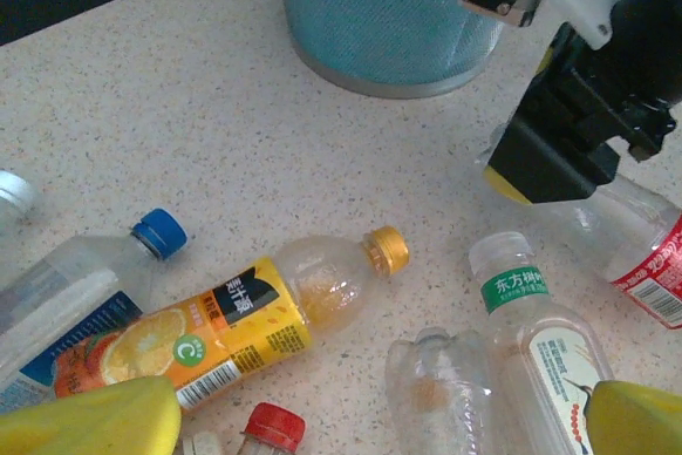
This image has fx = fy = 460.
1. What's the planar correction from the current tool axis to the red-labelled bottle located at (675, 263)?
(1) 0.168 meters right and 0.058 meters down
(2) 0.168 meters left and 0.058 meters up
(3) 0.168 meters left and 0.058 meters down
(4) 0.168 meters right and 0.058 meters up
(1) 0.168 meters right and 0.058 meters down
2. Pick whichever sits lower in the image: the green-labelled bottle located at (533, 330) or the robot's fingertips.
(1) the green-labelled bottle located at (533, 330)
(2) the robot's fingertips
(2) the robot's fingertips
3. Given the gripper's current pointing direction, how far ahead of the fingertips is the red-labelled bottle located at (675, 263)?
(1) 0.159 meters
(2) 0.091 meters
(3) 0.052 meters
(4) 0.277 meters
(1) 0.159 meters
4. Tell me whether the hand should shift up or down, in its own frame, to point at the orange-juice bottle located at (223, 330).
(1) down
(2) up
(1) down
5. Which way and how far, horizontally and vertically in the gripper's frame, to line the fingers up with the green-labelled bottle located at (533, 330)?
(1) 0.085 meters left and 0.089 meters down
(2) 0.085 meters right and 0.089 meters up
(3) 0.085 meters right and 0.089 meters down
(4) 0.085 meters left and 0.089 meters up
(3) 0.085 meters right and 0.089 meters down
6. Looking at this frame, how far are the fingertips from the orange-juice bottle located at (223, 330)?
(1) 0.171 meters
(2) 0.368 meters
(1) 0.171 meters
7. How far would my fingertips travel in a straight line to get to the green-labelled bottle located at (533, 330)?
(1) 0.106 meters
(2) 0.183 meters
(2) 0.183 meters
